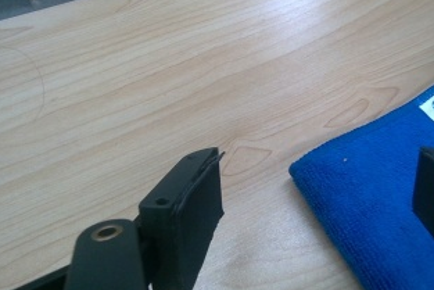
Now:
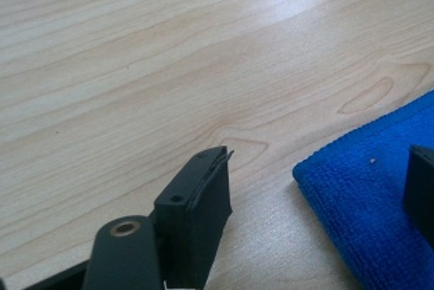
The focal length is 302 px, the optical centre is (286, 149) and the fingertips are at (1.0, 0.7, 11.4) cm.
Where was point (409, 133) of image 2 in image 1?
[377, 141]
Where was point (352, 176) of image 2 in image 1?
[330, 171]
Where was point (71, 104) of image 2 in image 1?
[125, 123]
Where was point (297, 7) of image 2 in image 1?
[294, 44]
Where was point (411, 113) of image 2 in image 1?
[379, 125]
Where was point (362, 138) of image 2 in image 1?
[339, 144]
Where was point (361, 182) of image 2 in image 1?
[336, 175]
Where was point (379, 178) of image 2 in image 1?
[350, 172]
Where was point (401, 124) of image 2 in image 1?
[370, 134]
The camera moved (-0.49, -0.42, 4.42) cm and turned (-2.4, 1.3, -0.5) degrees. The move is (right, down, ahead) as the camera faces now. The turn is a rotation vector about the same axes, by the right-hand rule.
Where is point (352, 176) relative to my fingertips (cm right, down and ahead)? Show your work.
Match in image 1: (330, 171)
Lens distortion: small
With the camera's turn undone = (330, 171) rotated by (2.4, -1.3, 0.5) degrees = (323, 159)
Shift in x = 323 - 352 = -29 px
Pixels from centre = 323 - 286 = 37 px
Depth = (focal length * move right - pixels from centre * move ahead) / shift = (302 * (-0.49) - 37 * 4.42) / (-29) = (-147.98 - 163.54) / (-29) = -311.52 / (-29) = 10.7 cm
Right of the camera = (x - centre x) * depth / focal length = (352 - 286) * 10.7 / 302 = 2.3 cm
Down from the camera = (y - centre y) * depth / focal length = (176 - 149) * 10.7 / 302 = 1.0 cm
Offset = (right, down, depth) - fingertips = (2.3, 1.0, 10.7) - (1.0, 0.7, 11.4) = (1.3, 0.3, -0.7) cm
Would the fingertips close on that exact spot? yes
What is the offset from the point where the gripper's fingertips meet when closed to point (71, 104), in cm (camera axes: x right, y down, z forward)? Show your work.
Match in image 1: (125, 123)
Lens distortion: small
With the camera's turn undone = (125, 123) rotated by (2.4, -1.3, 0.5) degrees = (116, 108)
Shift in x = 116 - 71 = 45 px
Pixels from centre = 116 - 286 = -170 px
Depth = (focal length * move right - pixels from centre * move ahead) / shift = (302 * (-0.49) - (-170) * 4.42) / 45 = (-147.98 - (-751.4)) / 45 = 603.42 / 45 = 13.4 cm
Right of the camera = (x - centre x) * depth / focal length = (71 - 286) * 13.4 / 302 = -9.5 cm
Down from the camera = (y - centre y) * depth / focal length = (104 - 149) * 13.4 / 302 = -2.0 cm
Offset = (right, down, depth) - fingertips = (-9.5, -2.0, 13.4) - (1.0, 0.7, 11.4) = (-10.5, -2.7, 2.0) cm
Would the fingertips close on that exact spot? no
